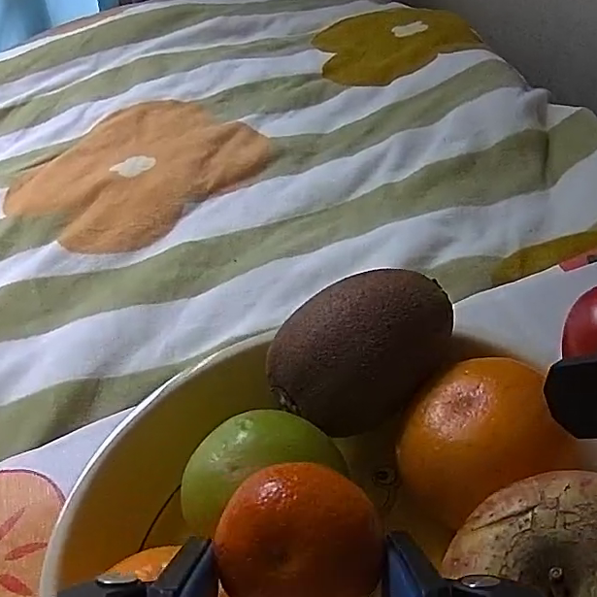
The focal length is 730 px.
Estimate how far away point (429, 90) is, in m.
0.76
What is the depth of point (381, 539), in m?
0.15
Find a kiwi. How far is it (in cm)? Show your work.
Location: (359, 348)
Endpoints: (311, 298), (412, 395)
Size in pixels = sqrt((412 - 311)^2 + (395 - 298)^2) = 140 px
Actual size: about 4.6 cm
Distance from the camera = focal length * actual size / size in pixels = 730 * 4.6 / 140 = 24.0 cm
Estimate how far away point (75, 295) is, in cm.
61.8
